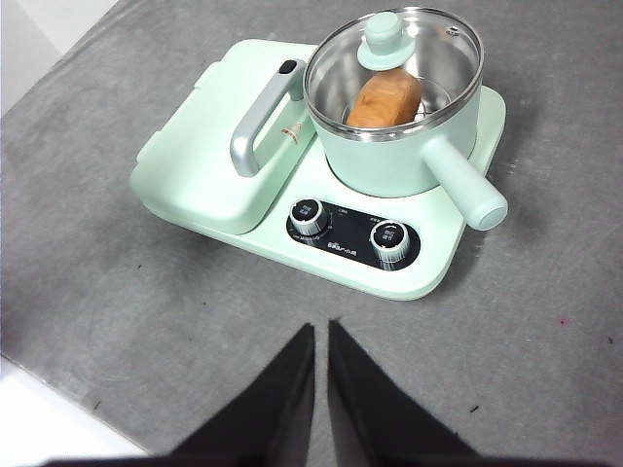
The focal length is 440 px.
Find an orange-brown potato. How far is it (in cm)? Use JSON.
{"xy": [387, 99], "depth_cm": 37.4}
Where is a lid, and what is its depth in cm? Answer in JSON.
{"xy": [431, 43], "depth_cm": 39.1}
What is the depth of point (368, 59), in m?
0.355
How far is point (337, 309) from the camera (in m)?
0.434
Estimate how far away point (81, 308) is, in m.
0.515
